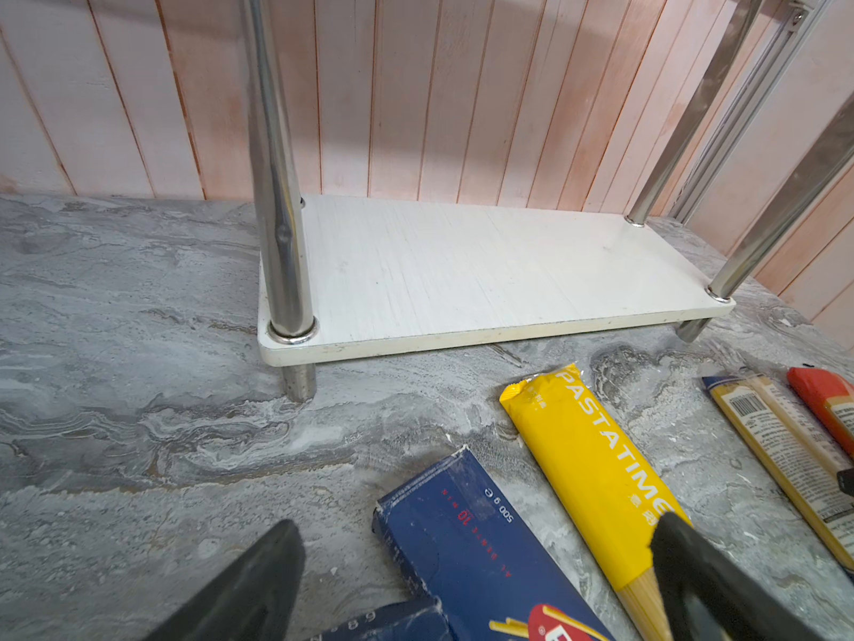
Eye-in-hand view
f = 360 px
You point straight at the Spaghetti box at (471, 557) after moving 0 cm left and 10 cm down.
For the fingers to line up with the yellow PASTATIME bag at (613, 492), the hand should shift 10 cm right.
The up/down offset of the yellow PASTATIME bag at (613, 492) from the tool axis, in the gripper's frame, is 12 cm down.
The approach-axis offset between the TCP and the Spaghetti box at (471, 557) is 6 cm.
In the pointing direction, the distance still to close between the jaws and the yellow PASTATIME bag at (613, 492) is 12 cm.
